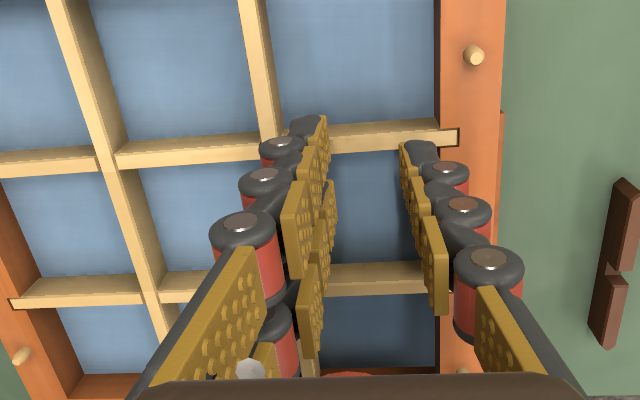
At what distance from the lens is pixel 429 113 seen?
0.222 m

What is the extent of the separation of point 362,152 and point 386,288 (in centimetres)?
7.0

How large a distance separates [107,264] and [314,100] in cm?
15.4

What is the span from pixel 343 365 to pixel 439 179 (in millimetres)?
186

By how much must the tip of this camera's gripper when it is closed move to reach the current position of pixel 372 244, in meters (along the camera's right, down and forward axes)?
(0.012, 0.027, 0.088)

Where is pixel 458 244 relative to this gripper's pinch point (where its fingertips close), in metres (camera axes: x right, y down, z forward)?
(0.018, 0.015, -0.051)

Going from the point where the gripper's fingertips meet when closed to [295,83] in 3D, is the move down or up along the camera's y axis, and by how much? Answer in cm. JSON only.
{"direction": "up", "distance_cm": 4.9}

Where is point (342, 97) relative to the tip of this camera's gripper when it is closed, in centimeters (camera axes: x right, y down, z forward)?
(-0.6, -4.3, 5.4)

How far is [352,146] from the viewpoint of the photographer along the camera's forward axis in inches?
8.32

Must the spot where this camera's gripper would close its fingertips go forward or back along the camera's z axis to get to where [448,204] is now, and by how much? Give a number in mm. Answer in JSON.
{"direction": "back", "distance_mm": 39}

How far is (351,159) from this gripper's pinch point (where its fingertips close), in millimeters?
69

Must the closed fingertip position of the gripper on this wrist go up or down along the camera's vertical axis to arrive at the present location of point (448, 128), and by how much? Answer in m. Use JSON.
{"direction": "up", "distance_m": 0.027}

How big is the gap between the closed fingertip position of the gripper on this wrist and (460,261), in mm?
66

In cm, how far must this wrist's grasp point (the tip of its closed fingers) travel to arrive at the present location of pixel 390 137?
4.8

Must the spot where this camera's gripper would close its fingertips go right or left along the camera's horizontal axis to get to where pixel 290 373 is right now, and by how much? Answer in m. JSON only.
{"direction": "left", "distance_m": 0.023}

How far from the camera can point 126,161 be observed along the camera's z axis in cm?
22.3

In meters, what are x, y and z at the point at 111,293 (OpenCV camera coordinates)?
(-0.112, 0.050, 0.260)

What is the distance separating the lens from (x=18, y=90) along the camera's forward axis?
0.233 metres

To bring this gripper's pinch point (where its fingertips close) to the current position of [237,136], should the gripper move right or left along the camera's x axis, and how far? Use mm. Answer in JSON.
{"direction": "left", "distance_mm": 55}

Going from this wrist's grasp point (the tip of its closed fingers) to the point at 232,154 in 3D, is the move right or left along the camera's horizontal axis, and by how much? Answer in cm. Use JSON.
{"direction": "left", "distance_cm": 5.5}
